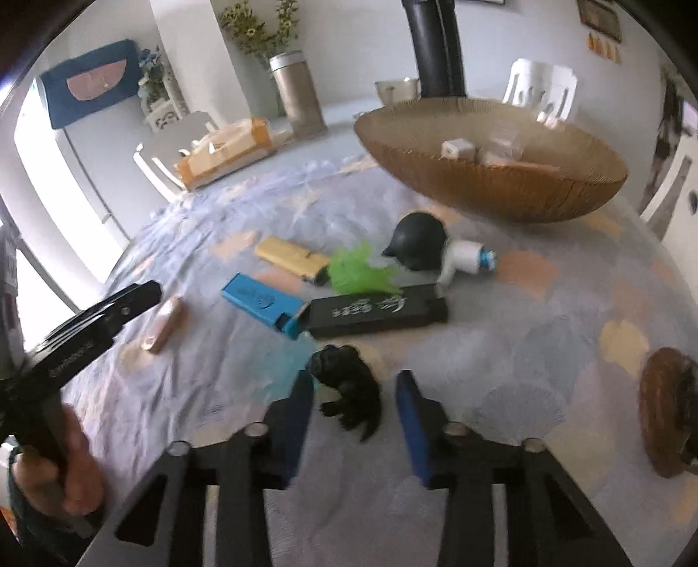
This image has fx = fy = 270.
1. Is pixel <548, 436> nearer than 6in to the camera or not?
yes
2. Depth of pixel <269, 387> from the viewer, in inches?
around 5.9in
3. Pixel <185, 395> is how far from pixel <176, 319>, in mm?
around 78mm
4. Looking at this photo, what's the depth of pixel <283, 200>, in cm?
around 28.8cm
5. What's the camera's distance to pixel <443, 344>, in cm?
around 14.3cm
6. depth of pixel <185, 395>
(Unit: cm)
around 15.5cm
